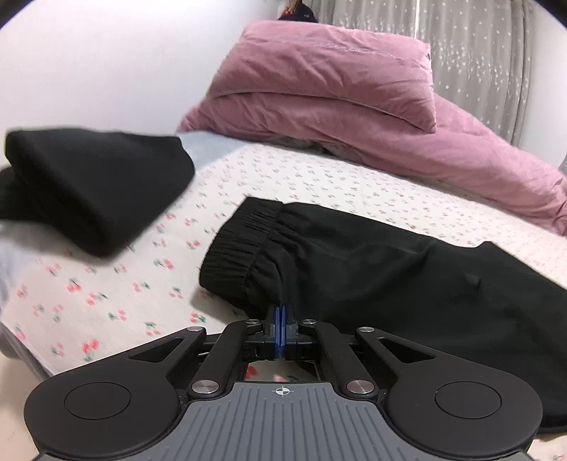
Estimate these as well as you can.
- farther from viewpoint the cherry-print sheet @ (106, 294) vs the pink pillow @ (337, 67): The pink pillow
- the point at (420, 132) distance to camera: 587 mm
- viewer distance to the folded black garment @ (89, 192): 191 mm
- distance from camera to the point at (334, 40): 563 mm
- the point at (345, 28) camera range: 580 mm
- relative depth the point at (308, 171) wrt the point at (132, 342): 383 mm
